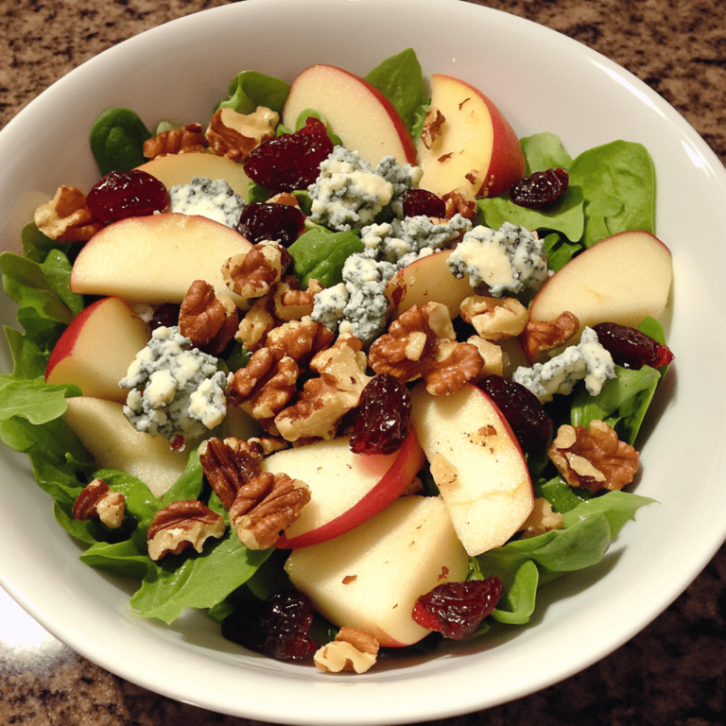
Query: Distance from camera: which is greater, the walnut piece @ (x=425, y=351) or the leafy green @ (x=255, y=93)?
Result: the leafy green
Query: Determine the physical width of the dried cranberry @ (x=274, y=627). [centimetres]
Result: 1.7 centimeters
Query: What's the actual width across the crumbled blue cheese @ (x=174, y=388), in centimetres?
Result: 3.0 centimeters
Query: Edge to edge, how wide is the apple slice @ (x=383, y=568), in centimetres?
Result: 3.4 centimeters
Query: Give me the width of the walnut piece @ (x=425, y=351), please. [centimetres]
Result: 2.2 centimeters
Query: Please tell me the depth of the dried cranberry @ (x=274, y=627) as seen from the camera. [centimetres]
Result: 26.7 centimeters
